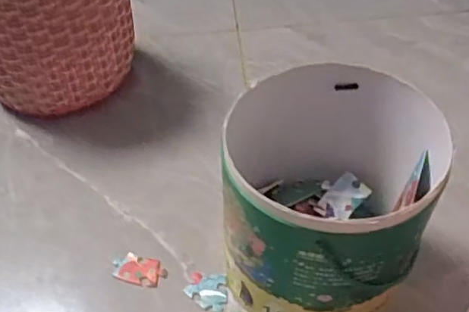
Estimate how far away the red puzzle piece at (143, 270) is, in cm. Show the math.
Edge pixels: (114, 263), (166, 276)
Physical size ≈ 5.6 cm
Size in the image = √((166 − 114)² + (276 − 263)²) = 54 px
Focal length ≈ 550 px
Distance from the camera = focal length × physical size ÷ size in the image = 550 × 5.6 ÷ 54 = 57.0 cm
